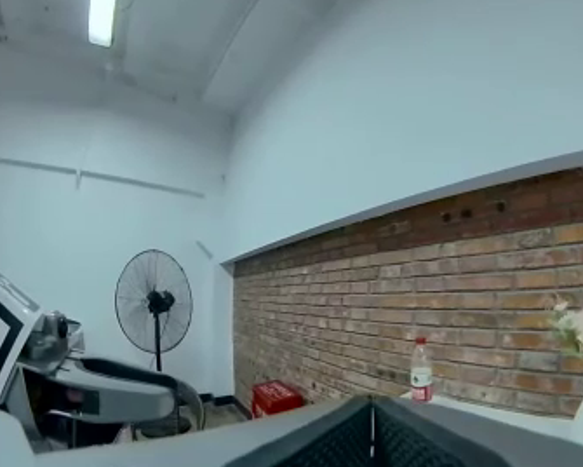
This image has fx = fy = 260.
the point at column 354, row 216 z-depth = 102.5 centimetres
measured distance the point at column 397, row 176 to the point at column 291, row 33 = 184.8 centimetres
the point at column 397, row 176 camera depth = 81.3 centimetres
the point at column 319, row 61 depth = 150.1 centimetres
nearest pick (the point at column 188, row 368, the point at column 397, row 239) = The point at column 397, row 239
camera range to the point at column 404, row 169 = 78.9 centimetres
